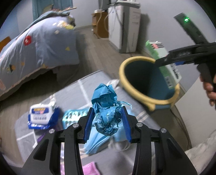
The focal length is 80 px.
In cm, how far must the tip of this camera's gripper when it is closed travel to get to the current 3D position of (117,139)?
10.5

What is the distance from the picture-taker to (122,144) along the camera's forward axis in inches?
6.87

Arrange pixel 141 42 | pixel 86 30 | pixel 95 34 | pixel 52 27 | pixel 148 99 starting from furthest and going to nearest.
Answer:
pixel 86 30 → pixel 95 34 → pixel 141 42 → pixel 52 27 → pixel 148 99

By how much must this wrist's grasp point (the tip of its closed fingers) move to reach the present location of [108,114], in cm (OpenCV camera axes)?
(0.1, -0.2, -2.7)

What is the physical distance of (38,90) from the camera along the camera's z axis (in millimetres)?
578

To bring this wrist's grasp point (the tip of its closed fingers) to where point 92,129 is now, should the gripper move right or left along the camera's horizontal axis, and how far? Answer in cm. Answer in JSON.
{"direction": "left", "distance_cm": 3.8}

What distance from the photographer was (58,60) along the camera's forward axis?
1.444 ft

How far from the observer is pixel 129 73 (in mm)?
384

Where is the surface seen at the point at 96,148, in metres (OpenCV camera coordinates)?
(-0.028, 0.139, 0.157)

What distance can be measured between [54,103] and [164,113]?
23.64 inches

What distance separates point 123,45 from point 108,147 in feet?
3.02

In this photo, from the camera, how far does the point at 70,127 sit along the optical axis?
68mm

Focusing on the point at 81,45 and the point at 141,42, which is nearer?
the point at 141,42

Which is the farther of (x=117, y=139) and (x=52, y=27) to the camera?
(x=52, y=27)

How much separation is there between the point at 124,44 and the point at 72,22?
85.9 centimetres

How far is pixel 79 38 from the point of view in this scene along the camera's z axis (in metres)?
1.35

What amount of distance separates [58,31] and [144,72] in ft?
1.82

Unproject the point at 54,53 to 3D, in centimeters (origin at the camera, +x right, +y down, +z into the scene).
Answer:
(-33.3, -21.6, 39.9)

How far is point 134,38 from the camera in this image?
782 mm

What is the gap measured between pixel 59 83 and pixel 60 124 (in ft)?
1.61

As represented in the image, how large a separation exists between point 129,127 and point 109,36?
47.97 inches

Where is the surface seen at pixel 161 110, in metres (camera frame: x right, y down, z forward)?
(0.353, 0.144, 0.456)

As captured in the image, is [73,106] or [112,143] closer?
[112,143]

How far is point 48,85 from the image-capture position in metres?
0.61

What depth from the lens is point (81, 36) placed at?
146.7cm

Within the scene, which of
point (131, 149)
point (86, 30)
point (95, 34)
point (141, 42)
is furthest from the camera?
point (86, 30)

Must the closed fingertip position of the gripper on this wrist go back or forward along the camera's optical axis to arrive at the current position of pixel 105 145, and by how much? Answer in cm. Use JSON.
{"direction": "forward", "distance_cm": 4.5}
